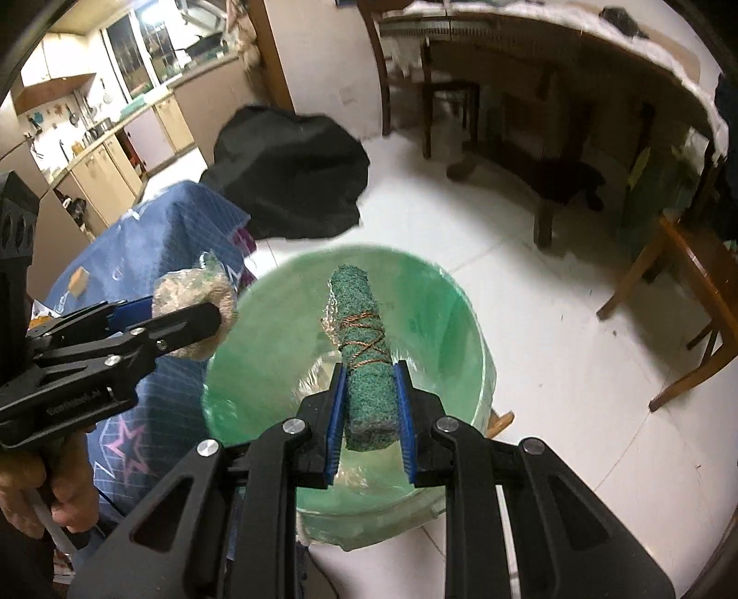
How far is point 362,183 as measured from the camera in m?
1.185

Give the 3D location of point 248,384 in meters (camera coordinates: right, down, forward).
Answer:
(-0.128, 0.082, 0.267)

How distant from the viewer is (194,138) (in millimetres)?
1219

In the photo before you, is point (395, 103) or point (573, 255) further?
point (395, 103)

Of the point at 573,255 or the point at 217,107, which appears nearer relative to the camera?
the point at 573,255

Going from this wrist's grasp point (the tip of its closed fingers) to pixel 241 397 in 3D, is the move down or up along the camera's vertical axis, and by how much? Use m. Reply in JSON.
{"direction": "down", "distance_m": 0.054}

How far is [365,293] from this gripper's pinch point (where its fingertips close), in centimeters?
4.3

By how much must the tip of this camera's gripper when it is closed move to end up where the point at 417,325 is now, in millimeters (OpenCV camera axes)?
(50, -14, 185)

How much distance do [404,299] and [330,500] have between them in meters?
0.211

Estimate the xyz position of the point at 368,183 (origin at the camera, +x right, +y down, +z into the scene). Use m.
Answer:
(-0.017, -0.559, 1.217)

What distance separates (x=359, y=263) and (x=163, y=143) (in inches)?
130.30

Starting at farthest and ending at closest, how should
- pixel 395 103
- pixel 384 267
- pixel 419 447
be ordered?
1. pixel 395 103
2. pixel 384 267
3. pixel 419 447

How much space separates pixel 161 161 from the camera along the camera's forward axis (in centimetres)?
216.3

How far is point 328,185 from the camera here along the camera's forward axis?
1.104 metres

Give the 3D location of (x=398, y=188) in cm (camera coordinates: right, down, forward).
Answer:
(11.5, -51.1, 116.4)

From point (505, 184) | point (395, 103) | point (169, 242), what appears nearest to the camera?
point (169, 242)

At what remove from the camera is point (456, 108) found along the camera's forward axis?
1584mm

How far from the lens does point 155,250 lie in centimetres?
30.6

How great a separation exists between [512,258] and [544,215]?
20.1cm

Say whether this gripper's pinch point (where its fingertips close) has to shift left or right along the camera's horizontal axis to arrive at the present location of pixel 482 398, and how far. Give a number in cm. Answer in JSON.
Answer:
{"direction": "right", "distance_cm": 7.3}

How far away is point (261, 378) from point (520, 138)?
114.8 centimetres

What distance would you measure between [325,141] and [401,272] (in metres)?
1.072

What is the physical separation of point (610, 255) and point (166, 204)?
4.471 ft

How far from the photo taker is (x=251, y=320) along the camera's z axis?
272 millimetres

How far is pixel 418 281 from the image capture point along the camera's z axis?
0.266m

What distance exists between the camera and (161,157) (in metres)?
2.140

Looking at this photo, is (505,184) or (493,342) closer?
(493,342)
